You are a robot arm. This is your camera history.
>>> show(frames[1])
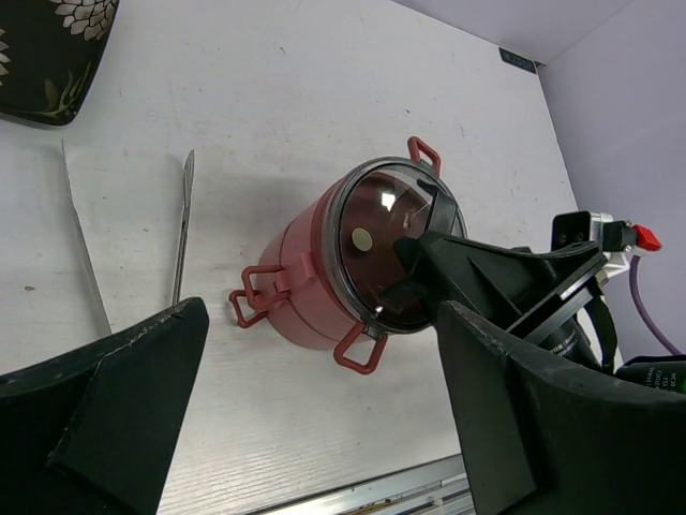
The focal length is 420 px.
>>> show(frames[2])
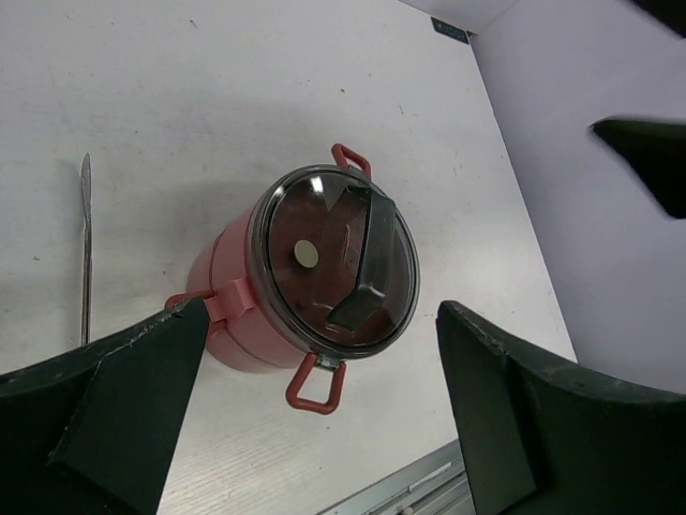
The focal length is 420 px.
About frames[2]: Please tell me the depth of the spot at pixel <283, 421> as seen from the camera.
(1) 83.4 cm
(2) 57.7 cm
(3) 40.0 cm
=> 3
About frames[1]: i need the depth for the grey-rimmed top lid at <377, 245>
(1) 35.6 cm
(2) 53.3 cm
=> 1
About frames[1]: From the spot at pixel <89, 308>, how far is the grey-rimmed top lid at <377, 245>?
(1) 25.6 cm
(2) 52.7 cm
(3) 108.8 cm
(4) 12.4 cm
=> 1
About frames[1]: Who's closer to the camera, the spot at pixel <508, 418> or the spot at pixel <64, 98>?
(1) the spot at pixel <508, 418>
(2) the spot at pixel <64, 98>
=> 1
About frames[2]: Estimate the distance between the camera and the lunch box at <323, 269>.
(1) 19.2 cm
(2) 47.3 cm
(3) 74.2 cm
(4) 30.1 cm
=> 4
